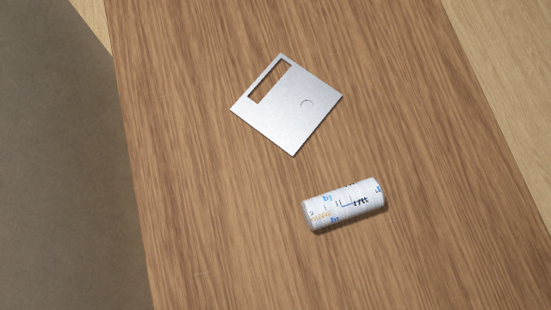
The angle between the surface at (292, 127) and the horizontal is 0°.
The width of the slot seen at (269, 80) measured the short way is 3 cm.
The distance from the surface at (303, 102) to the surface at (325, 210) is 22 cm.
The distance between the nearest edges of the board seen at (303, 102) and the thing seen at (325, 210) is 9 cm.
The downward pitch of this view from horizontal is 72°.
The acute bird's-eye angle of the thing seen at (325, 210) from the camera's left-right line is 19°.
